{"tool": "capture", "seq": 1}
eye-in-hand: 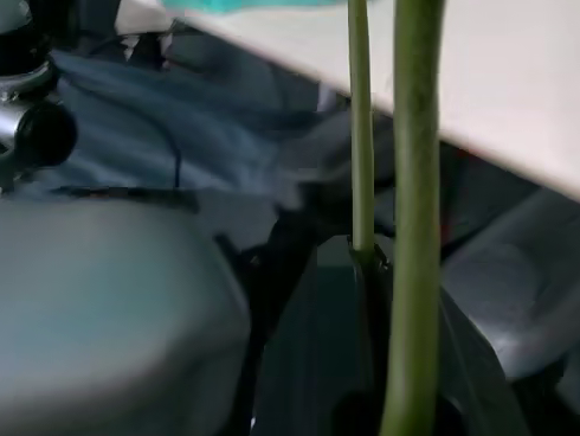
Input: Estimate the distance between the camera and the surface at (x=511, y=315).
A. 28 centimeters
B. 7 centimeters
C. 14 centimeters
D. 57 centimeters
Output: A
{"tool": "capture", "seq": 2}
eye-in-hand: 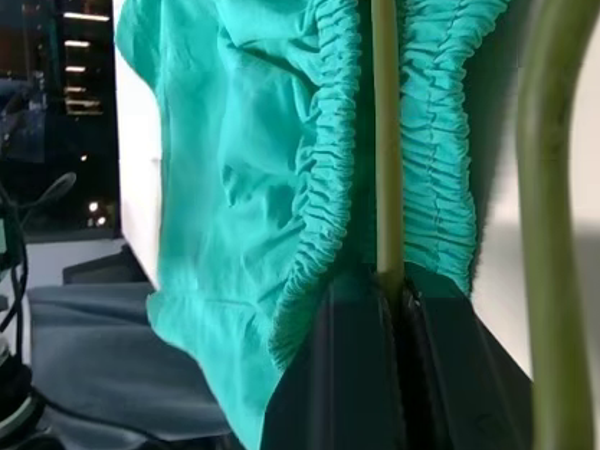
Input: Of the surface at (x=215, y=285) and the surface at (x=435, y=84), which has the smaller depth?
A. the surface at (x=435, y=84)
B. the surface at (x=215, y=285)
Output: A
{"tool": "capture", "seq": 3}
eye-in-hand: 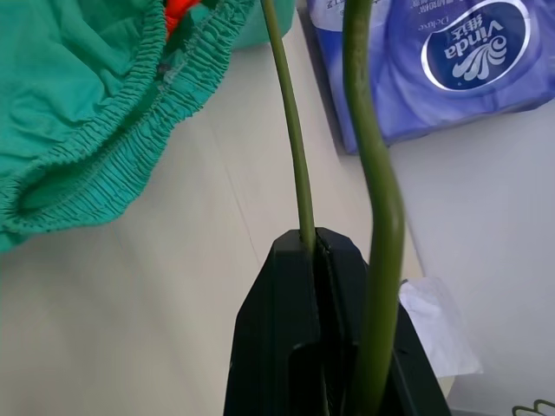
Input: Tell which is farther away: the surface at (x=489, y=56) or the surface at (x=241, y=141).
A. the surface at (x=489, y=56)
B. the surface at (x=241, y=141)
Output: A
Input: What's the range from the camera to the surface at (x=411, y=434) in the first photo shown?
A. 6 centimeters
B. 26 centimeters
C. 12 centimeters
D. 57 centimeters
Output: A
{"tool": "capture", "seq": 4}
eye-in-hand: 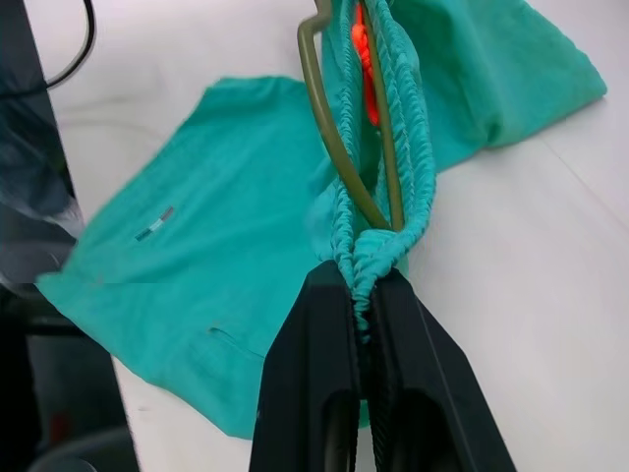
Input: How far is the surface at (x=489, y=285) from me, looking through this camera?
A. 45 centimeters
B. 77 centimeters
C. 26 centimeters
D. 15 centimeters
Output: C
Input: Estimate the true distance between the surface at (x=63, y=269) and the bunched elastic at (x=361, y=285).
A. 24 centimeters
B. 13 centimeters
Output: A
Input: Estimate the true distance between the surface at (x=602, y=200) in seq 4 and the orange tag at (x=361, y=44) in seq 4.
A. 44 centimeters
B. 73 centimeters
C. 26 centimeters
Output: C
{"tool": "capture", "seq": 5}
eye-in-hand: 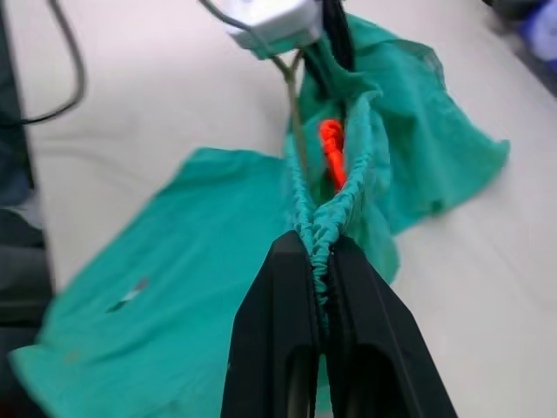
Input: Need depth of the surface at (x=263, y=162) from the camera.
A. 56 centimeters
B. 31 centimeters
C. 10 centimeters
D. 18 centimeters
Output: B
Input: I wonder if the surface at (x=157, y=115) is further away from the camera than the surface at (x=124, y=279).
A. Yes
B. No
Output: A
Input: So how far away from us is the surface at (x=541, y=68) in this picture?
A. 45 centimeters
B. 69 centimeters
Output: A
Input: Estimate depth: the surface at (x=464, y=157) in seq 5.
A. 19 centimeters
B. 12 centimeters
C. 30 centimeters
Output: C
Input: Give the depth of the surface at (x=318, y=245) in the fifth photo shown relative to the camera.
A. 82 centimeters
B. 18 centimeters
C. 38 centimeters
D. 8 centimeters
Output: D
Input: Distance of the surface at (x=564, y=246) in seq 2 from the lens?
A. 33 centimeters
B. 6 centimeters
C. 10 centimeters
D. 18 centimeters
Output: B
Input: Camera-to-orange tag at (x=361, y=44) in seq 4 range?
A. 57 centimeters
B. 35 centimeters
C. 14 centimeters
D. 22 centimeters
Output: C
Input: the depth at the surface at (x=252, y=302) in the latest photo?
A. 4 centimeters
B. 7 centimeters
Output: B
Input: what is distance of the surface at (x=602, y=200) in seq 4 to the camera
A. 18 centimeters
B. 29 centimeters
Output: B
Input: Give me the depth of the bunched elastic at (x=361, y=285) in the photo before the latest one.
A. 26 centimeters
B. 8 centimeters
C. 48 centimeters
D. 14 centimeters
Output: B
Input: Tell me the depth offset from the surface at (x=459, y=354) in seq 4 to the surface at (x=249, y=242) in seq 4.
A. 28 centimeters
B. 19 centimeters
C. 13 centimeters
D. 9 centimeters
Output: B
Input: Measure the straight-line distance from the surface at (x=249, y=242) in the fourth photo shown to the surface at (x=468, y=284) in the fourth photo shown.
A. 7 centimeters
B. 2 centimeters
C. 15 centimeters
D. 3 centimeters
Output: C
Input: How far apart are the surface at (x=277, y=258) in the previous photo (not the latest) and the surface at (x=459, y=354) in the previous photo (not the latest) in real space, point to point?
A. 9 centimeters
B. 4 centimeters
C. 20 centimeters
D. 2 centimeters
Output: C
